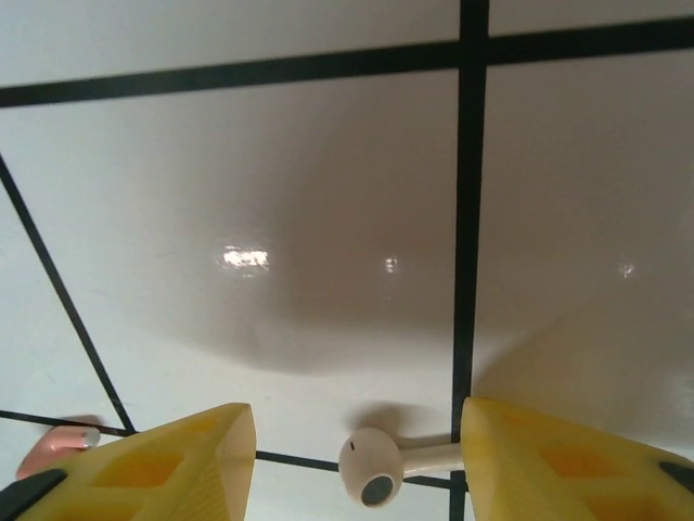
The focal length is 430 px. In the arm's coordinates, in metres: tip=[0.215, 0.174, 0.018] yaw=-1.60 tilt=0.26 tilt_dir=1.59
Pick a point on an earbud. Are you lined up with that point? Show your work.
Earbud: pixel (374, 472)
Where the gripper would land: (365, 393)
Gap right in the picture: about 0.004 m
Gap up in the picture: about -0.013 m
Picture right, in the arm's axes = (cos(yaw), sin(yaw)) = (cos(-1.60), sin(-1.60)) = (-0.029, -1.000)
Picture up, in the arm's axes = (-sin(yaw), cos(yaw)) = (1.000, -0.029)
Move = gap right * picture right + gap up * picture up = 0.004 * (-0.029, -1.000) + (-0.013) * (1.000, -0.029) = (-0.013, -0.004) m
Goal = tip + move = (0.215, 0.174) + (-0.013, -0.004) = (0.202, 0.170) m
Distance to move = sqrt((-0.013)^2 + (-0.004)^2) = 0.014 m
Lined up (within 0.02 m)? 0.014 < 0.02, so yes
